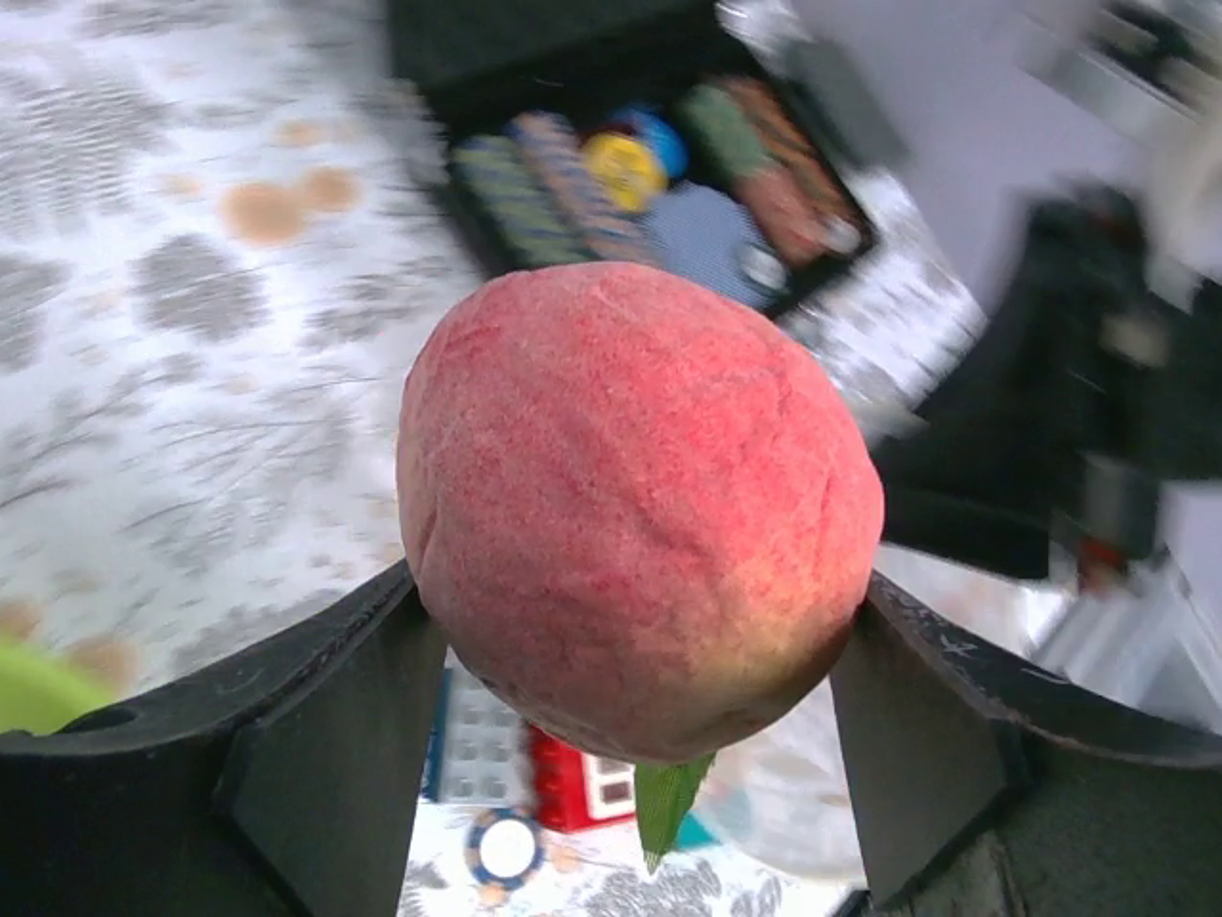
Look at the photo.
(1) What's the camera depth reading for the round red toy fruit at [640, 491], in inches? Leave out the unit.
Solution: 4.0
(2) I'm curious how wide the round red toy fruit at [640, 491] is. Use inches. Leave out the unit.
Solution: 2.7
